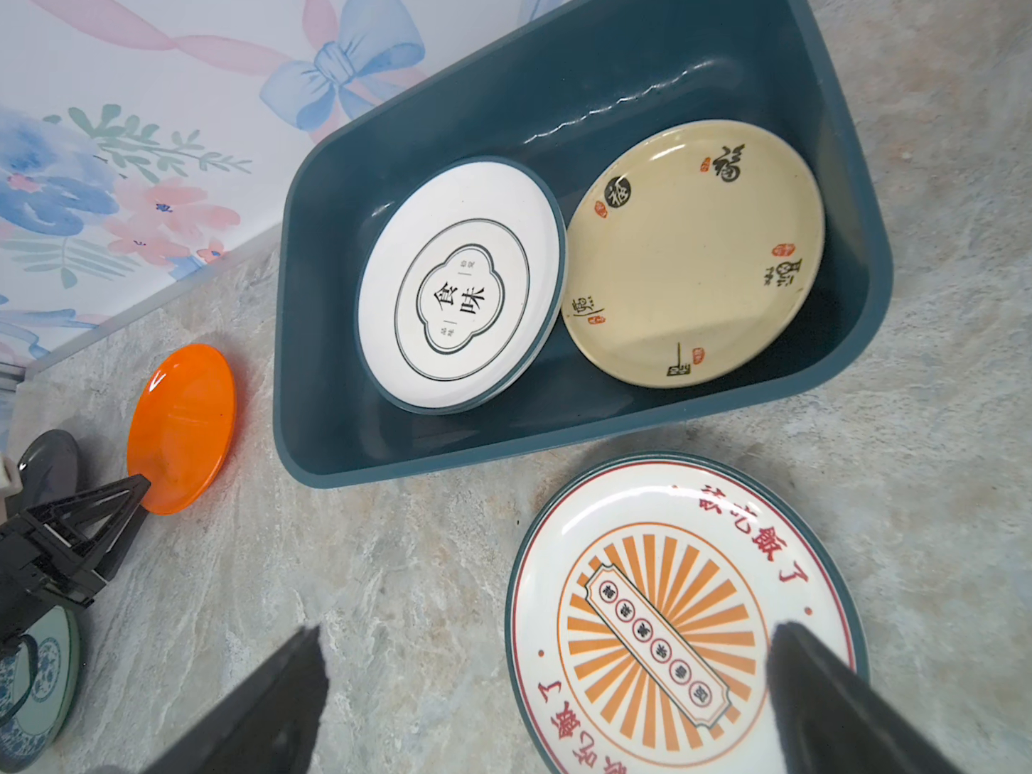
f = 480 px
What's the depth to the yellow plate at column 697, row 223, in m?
0.286 m
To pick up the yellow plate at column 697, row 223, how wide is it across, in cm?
14.7 cm
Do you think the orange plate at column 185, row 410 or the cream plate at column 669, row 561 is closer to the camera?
the cream plate
